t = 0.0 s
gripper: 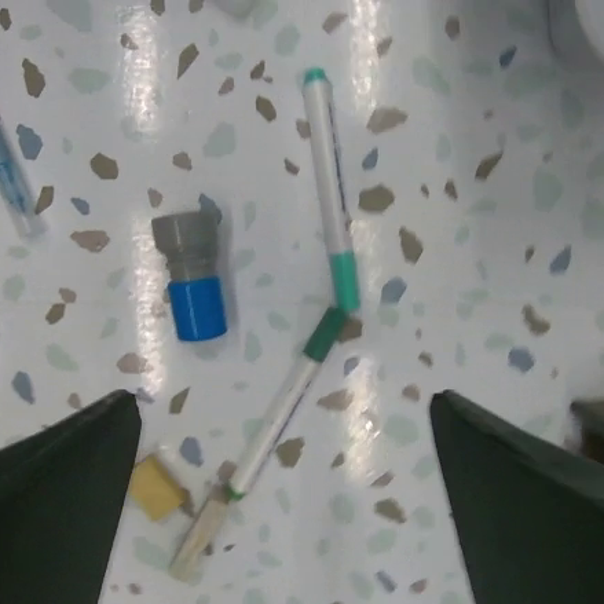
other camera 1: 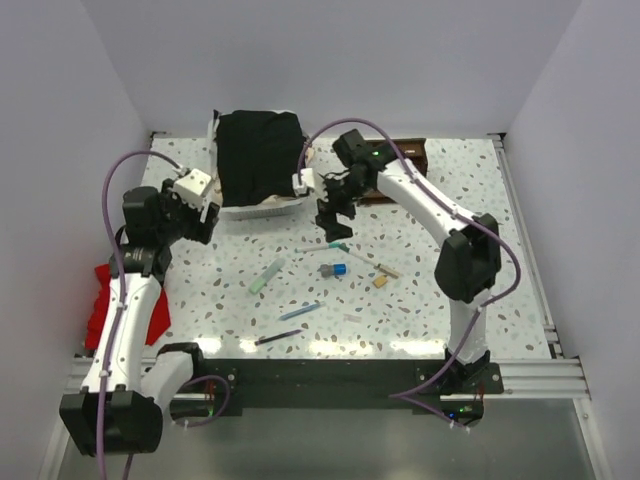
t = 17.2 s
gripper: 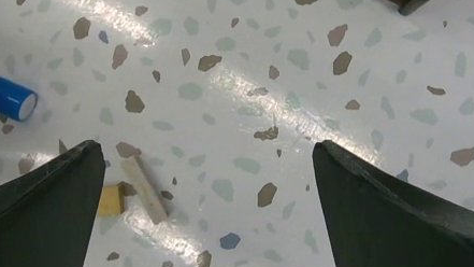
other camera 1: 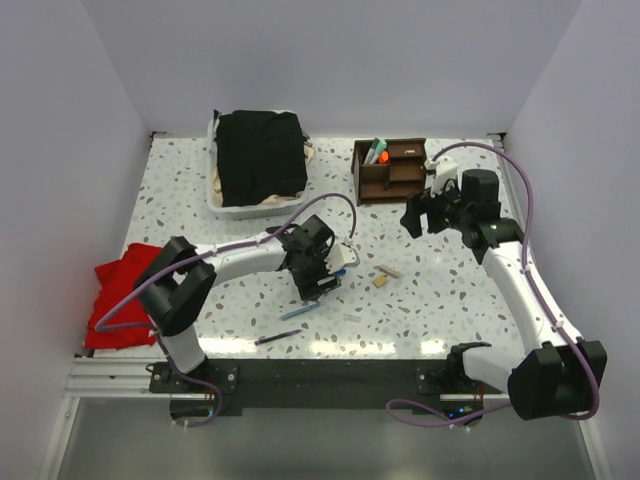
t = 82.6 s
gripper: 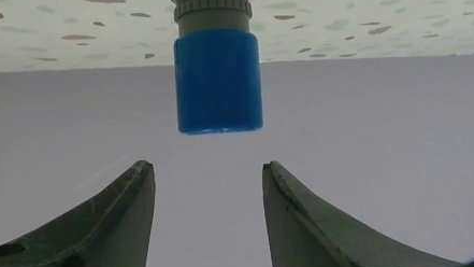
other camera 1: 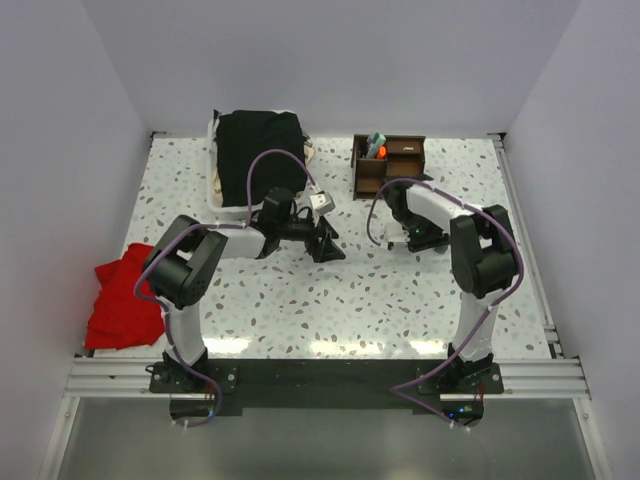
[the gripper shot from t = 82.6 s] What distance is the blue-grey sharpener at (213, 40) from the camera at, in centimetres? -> 13.0 cm
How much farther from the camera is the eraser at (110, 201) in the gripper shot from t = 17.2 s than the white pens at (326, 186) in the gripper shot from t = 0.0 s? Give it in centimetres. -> 4.4 cm
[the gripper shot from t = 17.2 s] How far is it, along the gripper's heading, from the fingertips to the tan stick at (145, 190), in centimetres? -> 6.9 cm
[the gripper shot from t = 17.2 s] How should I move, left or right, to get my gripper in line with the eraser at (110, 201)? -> Left
